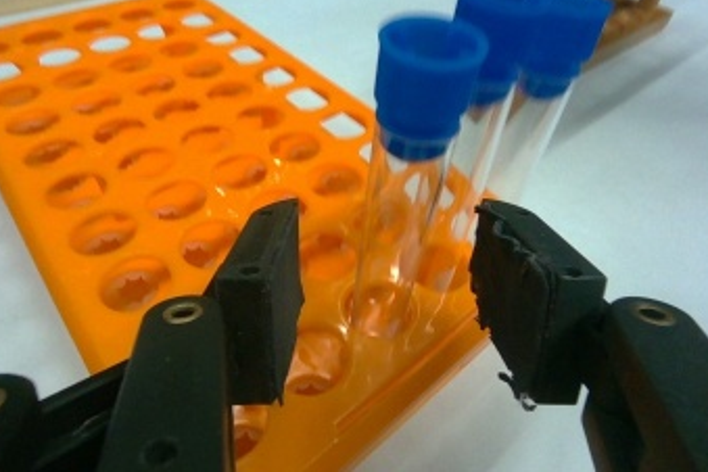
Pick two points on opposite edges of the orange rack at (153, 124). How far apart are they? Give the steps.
True size ~ 12.4 cm
Edges: (62, 315), (361, 104)
Size in pixels = sqrt((361 - 62)**2 + (315 - 104)**2) = 366 px
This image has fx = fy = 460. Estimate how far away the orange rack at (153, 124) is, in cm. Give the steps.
Depth = focal length * true size / size in pixels = 460 * 12.4 / 366 = 15.6 cm
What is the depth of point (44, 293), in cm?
17.0
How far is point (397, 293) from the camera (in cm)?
10.7
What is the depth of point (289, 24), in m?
0.340
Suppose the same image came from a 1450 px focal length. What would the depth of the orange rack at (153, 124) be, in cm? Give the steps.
Depth = focal length * true size / size in pixels = 1450 * 12.4 / 366 = 49.1 cm
